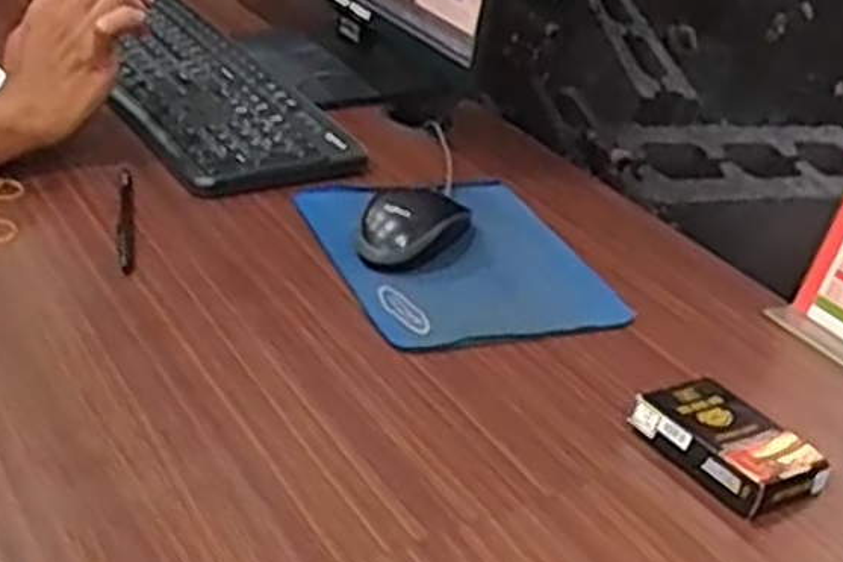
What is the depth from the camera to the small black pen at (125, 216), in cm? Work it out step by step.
Edge pixels: (125, 168), (125, 276)
True size across the view ≈ 7.6 cm
Size in pixels = 276 − 168 = 108 px
Focal length ≈ 1050 px
Depth = focal length × true size ÷ size in pixels = 1050 × 7.6 ÷ 108 = 73.9 cm
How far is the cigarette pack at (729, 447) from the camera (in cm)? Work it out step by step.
Edge pixels: (650, 391), (805, 500)
True size across the view ≈ 10.4 cm
Size in pixels = √((805 − 650)² + (500 − 391)²) = 189 px
Depth = focal length × true size ÷ size in pixels = 1050 × 10.4 ÷ 189 = 57.8 cm
